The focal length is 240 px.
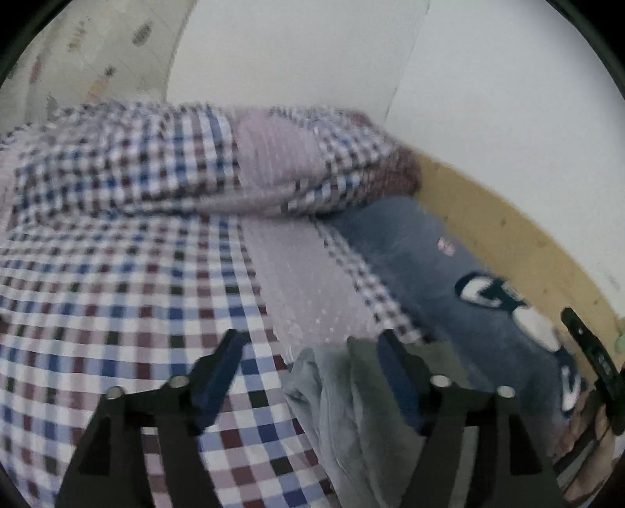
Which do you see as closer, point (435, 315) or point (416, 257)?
point (435, 315)

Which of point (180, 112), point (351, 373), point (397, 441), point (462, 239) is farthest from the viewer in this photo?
point (462, 239)

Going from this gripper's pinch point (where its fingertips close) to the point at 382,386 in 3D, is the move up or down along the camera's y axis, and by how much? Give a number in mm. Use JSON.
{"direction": "down", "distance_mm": 108}

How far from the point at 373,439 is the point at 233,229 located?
533mm

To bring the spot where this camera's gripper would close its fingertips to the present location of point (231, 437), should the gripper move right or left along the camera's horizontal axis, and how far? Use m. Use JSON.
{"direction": "left", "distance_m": 0.091}

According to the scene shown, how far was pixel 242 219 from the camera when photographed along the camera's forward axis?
624 millimetres

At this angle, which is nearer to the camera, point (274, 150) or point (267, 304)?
point (267, 304)

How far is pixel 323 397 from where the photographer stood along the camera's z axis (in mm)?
256

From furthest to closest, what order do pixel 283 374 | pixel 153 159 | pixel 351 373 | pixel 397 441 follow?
pixel 153 159
pixel 283 374
pixel 351 373
pixel 397 441

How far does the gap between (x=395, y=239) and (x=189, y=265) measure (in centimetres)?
55.0

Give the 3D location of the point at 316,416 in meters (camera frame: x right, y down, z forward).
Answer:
(0.010, 0.170, 0.246)

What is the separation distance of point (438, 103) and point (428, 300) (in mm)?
907

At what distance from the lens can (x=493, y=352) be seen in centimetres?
35.4

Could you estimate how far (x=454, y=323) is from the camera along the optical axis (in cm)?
44.0

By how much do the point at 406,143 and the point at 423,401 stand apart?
1187 millimetres

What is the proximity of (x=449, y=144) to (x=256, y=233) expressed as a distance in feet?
2.779

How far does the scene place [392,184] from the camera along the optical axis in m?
0.765

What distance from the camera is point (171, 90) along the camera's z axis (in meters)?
0.627

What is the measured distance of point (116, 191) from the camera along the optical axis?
0.401 metres

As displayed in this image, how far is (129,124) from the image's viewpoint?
15.06 inches

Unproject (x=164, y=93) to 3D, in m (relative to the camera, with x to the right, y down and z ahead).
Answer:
(-0.567, -0.700, 0.622)

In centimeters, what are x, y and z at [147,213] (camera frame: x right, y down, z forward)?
(-37.6, -13.5, 45.9)

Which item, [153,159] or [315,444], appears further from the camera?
[153,159]

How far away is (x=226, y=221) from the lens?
1.924 ft

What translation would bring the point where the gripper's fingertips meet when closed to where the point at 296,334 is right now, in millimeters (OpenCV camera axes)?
(-18, 68, 253)

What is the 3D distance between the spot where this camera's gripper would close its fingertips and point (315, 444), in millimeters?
205

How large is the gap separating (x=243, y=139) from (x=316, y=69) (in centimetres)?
64.8
